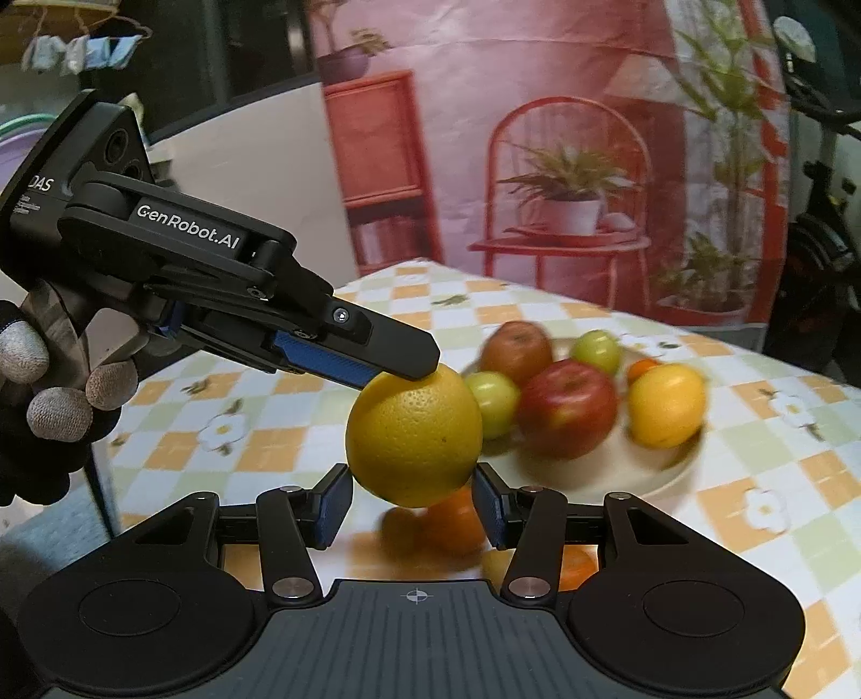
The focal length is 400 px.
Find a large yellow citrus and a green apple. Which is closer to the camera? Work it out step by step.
Large yellow citrus: pixel (414, 435), depth ≈ 12.3 cm
Green apple: pixel (494, 391), depth ≈ 26.4 cm
Depths: 12.3 < 26.4
Answer: large yellow citrus
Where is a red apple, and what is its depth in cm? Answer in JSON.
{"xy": [566, 411], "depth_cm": 21.9}
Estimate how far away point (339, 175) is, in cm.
82.8
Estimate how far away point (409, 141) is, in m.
0.778
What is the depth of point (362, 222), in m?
0.886
